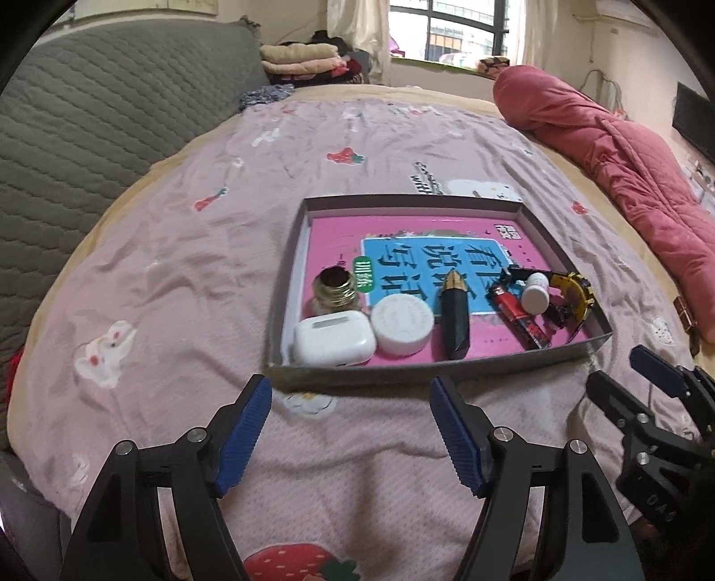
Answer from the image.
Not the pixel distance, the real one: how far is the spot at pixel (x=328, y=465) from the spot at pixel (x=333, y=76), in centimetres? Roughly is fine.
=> 196cm
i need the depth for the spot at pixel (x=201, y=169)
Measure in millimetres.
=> 455mm
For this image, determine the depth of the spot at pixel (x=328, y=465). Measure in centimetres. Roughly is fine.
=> 16cm
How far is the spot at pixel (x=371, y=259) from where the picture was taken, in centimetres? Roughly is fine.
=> 28cm
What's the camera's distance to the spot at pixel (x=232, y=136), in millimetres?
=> 529mm
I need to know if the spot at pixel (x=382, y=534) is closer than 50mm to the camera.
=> no
